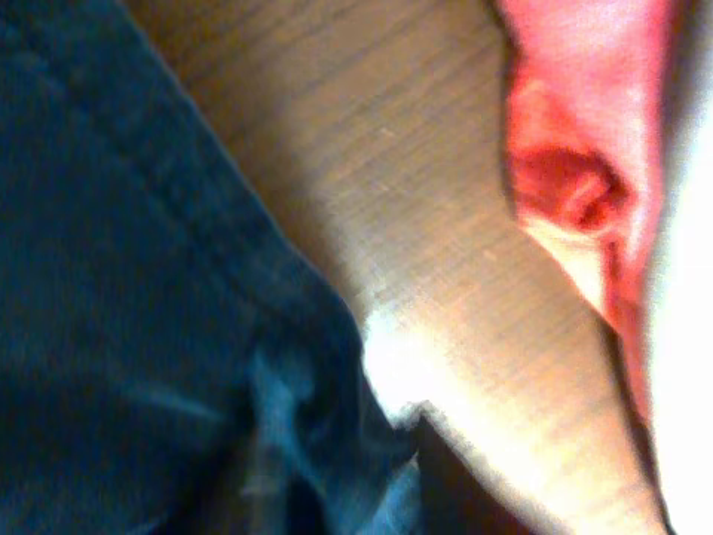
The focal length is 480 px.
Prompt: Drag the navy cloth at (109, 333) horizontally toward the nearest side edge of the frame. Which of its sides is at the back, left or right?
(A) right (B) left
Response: (A)

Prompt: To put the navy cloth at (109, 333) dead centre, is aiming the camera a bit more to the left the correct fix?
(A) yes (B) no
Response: (A)

